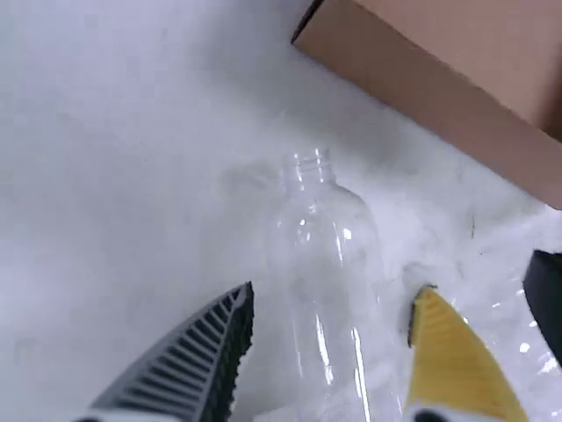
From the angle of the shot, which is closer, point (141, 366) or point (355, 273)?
point (141, 366)

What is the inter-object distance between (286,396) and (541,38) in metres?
0.213

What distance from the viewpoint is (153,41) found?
0.498 feet

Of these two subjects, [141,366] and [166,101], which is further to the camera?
[166,101]

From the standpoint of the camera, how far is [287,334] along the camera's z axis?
0.175 metres

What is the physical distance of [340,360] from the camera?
17.9 centimetres

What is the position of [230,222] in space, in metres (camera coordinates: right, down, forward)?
(-0.022, 0.005, 0.165)

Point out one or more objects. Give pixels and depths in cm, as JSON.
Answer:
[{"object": "uncapped bottle", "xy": [325, 229], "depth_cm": 17.4}]

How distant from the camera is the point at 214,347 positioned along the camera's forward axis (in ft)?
0.307

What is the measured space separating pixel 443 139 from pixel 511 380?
130mm

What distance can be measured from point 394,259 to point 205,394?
0.124 metres

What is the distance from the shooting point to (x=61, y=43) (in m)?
0.145

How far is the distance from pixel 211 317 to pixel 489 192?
0.509ft

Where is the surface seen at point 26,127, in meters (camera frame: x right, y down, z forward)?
(-0.093, -0.030, 0.144)

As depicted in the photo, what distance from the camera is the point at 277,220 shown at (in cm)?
17.0

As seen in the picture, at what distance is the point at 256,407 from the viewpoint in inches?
6.90

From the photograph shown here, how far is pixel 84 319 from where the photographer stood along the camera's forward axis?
0.511 ft
